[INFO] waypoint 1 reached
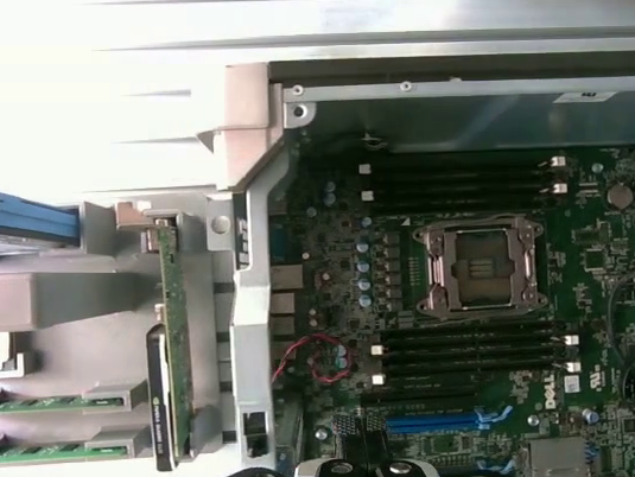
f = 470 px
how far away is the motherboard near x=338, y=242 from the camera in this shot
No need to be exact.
36 centimetres.

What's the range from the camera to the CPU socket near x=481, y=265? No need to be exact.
35 centimetres.

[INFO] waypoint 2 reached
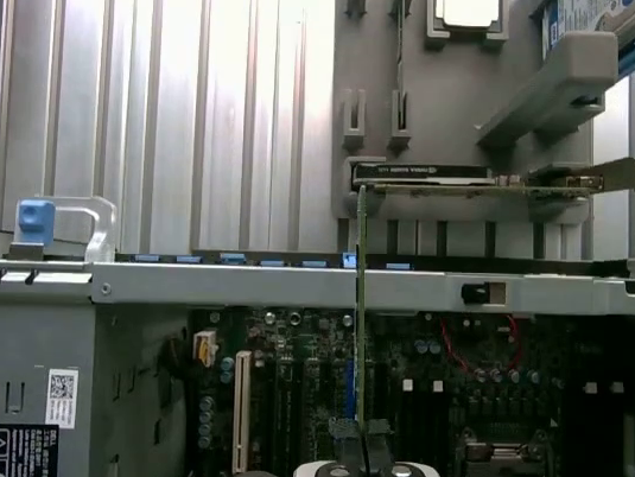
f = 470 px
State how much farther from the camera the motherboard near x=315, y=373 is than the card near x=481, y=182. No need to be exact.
5 centimetres.

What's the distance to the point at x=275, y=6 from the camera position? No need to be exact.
40 centimetres.

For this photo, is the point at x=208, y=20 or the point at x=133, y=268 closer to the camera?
The point at x=133, y=268.

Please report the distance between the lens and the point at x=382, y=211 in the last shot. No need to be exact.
37 centimetres.

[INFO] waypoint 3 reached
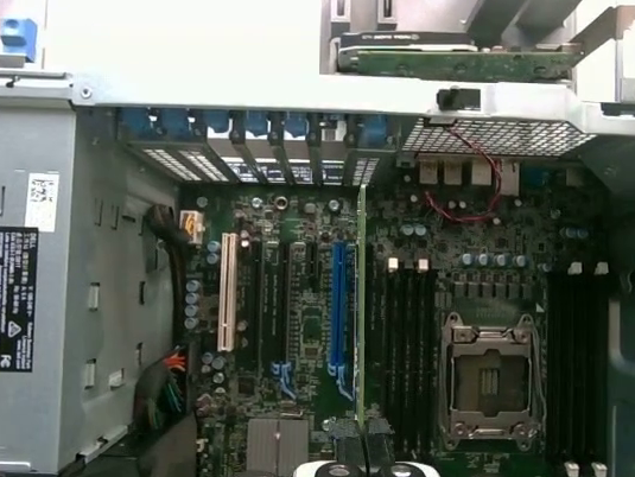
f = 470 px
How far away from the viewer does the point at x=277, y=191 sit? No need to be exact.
36 centimetres.

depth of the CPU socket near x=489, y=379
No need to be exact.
34 centimetres.

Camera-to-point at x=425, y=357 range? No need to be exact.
34 centimetres.

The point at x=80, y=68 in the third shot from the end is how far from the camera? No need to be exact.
39 centimetres.

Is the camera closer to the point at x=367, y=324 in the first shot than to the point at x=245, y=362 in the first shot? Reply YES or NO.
NO.

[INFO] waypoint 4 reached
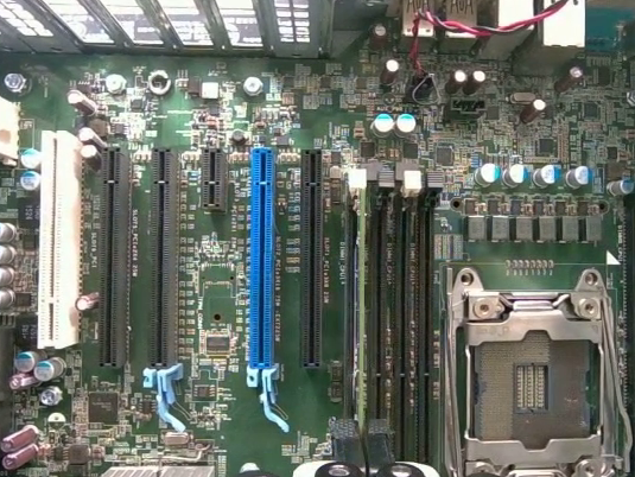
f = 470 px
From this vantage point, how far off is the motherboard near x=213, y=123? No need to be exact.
21 centimetres.

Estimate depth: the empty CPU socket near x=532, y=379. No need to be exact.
19 centimetres.

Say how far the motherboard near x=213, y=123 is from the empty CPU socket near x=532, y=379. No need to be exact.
18 centimetres.

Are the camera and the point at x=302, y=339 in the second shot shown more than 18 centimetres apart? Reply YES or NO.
YES.

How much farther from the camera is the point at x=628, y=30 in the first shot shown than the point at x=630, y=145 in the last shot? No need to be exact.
19 centimetres.

